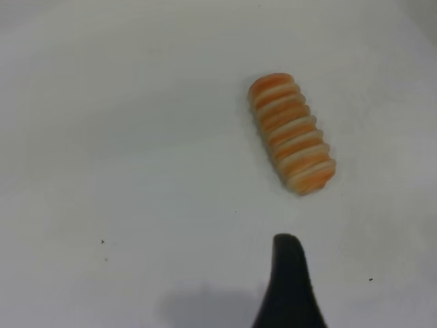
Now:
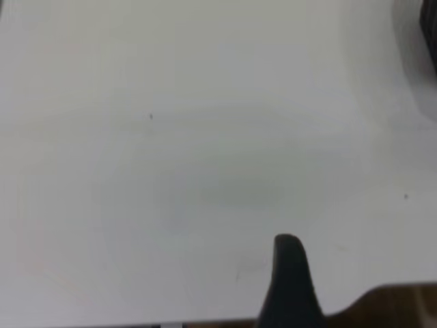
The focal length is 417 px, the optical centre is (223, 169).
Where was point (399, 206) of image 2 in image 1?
[365, 290]
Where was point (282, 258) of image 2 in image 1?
on the gripper
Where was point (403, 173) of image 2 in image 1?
[364, 253]
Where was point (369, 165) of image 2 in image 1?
[330, 250]
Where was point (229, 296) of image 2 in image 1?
out of view
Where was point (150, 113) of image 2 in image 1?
[99, 236]
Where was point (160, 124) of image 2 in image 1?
[112, 246]
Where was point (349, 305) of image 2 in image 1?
out of view
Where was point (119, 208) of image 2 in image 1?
out of view
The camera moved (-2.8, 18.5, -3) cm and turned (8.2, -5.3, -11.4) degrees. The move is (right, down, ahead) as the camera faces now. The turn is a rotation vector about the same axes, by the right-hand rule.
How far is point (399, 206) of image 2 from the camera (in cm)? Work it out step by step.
Match in image 1: (365, 290)
Lens distortion: small
Without the rotation = (365, 290) rotated by (-8.2, 5.3, 11.4) degrees = (383, 396)
Disparity in y = 396 − 206 = 190 px
Pixels from centre = 396 − 169 = 227 px
Depth = (focal length × move down − pixels from centre × move ahead) / disparity = (417 × 18.5 − 227 × (-3)) / 190 = (7714.5 − (-681)) / 190 = 8395.5 / 190 = 44.2 cm
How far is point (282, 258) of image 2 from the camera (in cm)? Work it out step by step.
Match in image 1: it moves with the camera, so can't triangulate
Depth ≈ 11.0 cm
